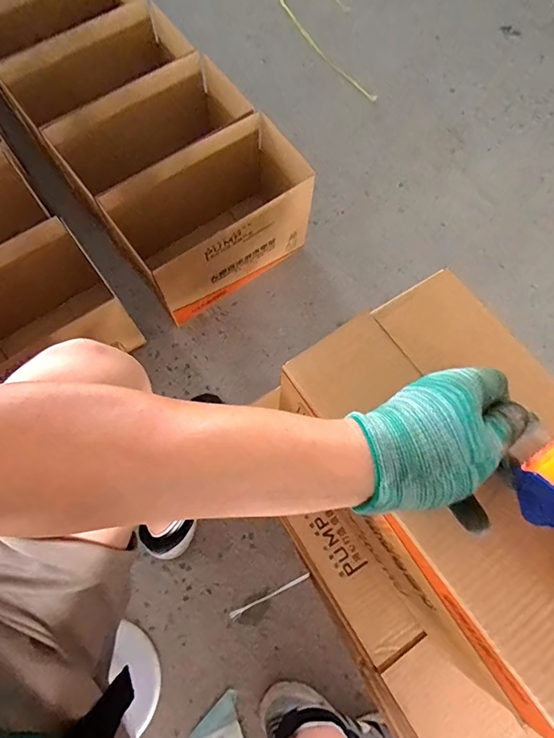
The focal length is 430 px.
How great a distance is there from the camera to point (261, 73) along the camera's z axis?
3.665 ft

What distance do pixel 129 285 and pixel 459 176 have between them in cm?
82.1

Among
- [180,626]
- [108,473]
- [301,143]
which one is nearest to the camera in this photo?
[108,473]

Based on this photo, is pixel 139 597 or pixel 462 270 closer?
pixel 139 597

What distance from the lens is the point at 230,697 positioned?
700 millimetres

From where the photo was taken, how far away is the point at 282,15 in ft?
3.906

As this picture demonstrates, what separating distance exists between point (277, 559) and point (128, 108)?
902mm

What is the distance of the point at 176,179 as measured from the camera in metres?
0.781

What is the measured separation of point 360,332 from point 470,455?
0.148m

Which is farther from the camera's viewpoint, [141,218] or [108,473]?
[141,218]

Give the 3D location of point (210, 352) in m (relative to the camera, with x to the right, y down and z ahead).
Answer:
(-0.138, -0.035, 0.880)

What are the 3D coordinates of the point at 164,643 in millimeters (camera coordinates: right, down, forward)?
(-190, 462, 718)

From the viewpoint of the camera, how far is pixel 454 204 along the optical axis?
1003 millimetres

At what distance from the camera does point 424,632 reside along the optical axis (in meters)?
0.484

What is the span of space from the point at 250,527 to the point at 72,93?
1.011 meters

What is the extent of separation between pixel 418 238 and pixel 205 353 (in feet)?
1.791

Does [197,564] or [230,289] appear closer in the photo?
[197,564]

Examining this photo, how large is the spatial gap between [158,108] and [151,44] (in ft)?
0.696

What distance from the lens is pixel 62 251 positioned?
29.93 inches

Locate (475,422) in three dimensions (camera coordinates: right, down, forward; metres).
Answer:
(0.113, 0.030, 0.243)

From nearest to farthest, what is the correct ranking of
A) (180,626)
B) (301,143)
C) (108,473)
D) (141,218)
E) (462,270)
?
(108,473), (180,626), (141,218), (462,270), (301,143)

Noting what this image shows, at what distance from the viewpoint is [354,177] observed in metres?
1.024

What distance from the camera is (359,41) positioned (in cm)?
118.7
